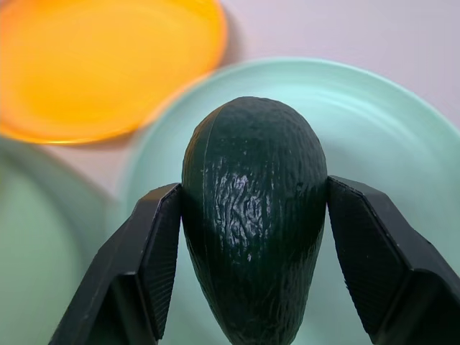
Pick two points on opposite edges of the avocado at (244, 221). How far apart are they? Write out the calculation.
True size ≈ 4.6 cm
Edges: (182, 221), (323, 221)
Size in pixels = 323 - 182 = 141 px
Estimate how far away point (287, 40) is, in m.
0.231
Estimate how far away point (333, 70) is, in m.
0.194
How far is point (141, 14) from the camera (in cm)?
25.3
